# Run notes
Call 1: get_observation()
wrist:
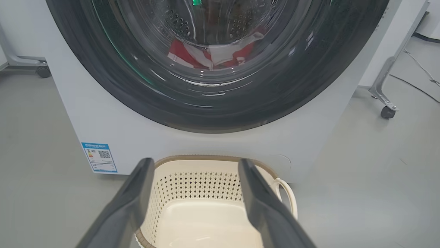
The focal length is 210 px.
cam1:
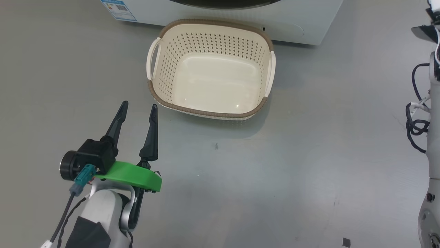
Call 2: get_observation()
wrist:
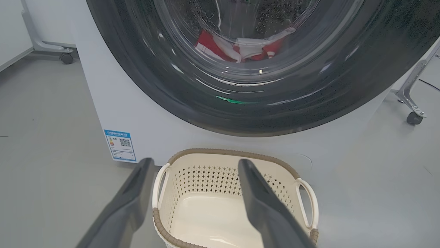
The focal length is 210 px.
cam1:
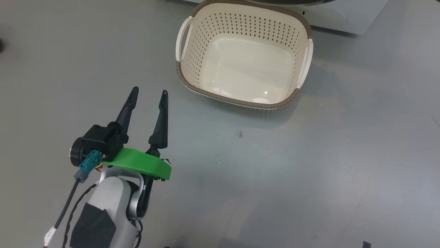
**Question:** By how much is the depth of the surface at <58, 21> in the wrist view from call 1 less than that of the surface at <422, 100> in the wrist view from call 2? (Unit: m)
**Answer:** 0.959 metres

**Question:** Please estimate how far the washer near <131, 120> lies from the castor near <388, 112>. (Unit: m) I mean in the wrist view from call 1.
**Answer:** roughly 1.168 metres

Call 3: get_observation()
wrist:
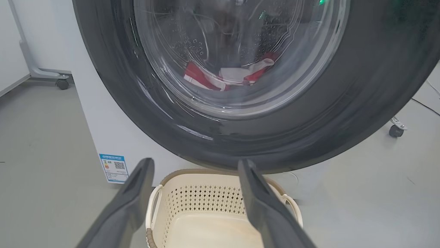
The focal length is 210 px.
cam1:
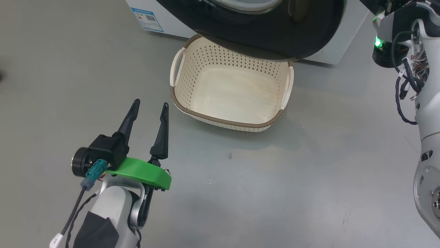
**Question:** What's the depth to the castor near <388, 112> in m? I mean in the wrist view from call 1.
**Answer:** roughly 1.064 metres

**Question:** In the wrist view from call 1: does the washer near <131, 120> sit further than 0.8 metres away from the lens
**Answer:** no

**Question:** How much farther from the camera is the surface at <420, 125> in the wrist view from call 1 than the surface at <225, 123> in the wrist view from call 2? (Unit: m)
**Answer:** 0.648 metres

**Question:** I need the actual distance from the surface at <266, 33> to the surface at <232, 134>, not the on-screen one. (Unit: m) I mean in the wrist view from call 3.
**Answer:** roughly 0.203 metres

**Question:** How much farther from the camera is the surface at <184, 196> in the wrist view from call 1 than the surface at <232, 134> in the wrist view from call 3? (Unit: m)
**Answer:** 0.109 metres

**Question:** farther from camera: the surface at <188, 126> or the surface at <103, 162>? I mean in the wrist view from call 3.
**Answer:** the surface at <103, 162>

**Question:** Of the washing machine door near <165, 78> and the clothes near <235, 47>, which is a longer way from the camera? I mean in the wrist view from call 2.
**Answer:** the clothes

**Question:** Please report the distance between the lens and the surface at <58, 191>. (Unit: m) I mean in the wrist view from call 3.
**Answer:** roughly 0.563 metres

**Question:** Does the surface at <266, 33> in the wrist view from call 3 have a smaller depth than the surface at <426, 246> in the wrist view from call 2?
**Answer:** yes

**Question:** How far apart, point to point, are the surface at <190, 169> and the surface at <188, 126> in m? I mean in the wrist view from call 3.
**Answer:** roughly 0.135 metres

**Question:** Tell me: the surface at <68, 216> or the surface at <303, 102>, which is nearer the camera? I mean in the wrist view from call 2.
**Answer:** the surface at <303, 102>

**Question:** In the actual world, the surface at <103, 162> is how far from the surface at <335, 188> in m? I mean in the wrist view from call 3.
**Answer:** roughly 0.740 metres

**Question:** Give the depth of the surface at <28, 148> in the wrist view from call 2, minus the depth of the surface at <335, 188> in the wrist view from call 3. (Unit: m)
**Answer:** -0.131 metres

